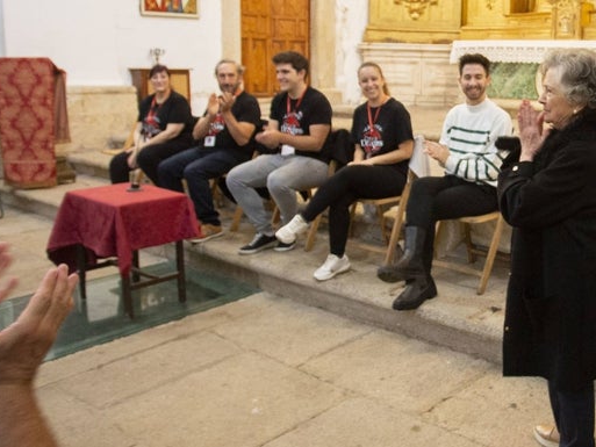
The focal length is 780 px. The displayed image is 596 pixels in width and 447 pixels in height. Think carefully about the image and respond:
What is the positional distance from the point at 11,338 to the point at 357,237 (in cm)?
395

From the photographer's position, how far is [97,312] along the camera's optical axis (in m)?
4.36

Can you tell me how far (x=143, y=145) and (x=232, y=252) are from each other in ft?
4.62

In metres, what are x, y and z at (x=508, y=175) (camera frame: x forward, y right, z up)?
(2.56, 0.69, 0.16)

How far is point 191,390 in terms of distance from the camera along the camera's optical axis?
11.0ft

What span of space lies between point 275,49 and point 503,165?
24.8ft

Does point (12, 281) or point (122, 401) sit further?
point (122, 401)

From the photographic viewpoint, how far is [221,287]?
4.82 m

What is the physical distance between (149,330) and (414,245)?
145cm

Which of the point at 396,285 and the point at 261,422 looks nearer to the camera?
the point at 261,422

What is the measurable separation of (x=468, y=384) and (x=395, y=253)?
4.45 feet

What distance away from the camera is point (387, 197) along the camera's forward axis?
14.7 ft

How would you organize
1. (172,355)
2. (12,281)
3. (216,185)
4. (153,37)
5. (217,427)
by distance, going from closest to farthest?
(12,281)
(217,427)
(172,355)
(216,185)
(153,37)

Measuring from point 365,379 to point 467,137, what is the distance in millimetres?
1386

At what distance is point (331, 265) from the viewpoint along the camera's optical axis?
4.37 meters

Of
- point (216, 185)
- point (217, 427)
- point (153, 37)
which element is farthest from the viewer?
point (153, 37)

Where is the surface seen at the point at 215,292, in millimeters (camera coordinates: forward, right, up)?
(4717, -501, -416)

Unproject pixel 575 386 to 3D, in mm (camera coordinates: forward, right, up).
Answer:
(2432, 864, -506)

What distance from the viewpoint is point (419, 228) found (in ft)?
12.7

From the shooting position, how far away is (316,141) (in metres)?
4.83

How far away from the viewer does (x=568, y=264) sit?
2.41 m

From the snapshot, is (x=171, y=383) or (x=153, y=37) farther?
(x=153, y=37)

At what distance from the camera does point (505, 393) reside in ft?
10.8
